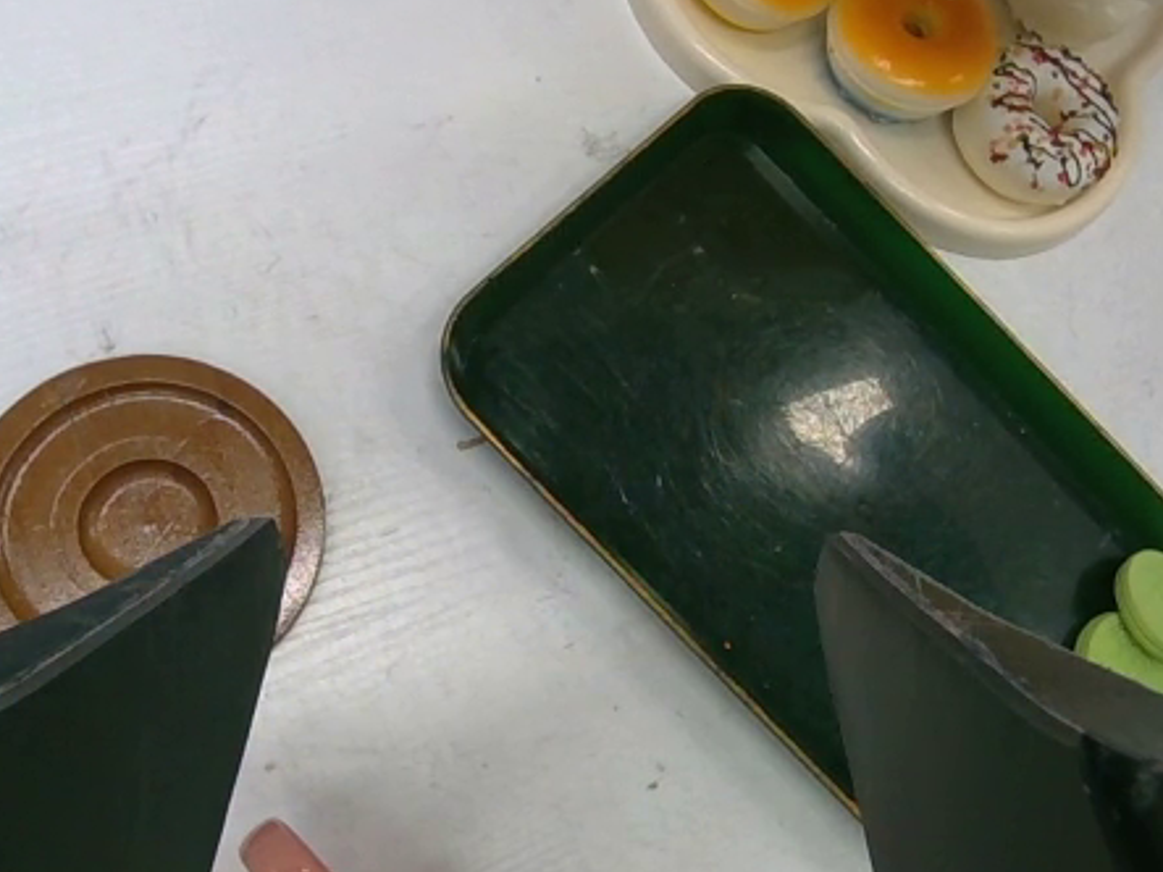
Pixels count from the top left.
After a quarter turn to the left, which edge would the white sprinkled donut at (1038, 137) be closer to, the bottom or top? top
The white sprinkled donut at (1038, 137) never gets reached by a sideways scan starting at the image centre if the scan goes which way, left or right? left
